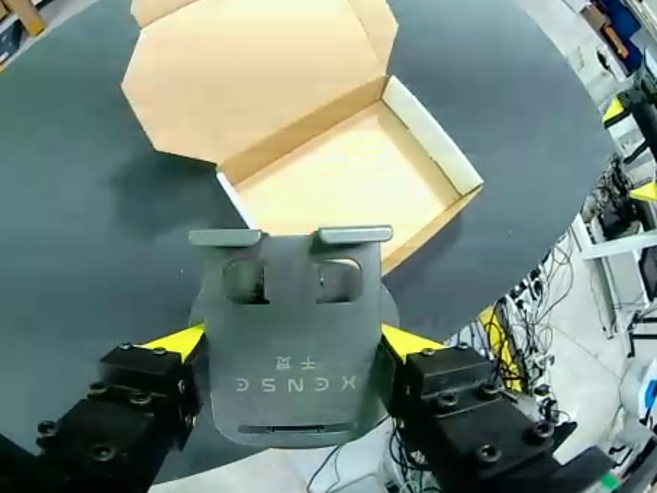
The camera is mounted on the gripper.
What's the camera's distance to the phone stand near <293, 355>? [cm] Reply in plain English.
Roughly 9.6 centimeters from the viewpoint.

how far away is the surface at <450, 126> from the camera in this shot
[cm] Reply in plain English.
Its depth is about 31.0 centimeters.

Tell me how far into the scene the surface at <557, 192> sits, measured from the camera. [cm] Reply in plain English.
Looks like 32.4 centimeters.

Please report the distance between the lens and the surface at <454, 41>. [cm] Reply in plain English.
Roughly 33.7 centimeters from the viewpoint.

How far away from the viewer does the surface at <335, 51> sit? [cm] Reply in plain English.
Looks like 23.6 centimeters.

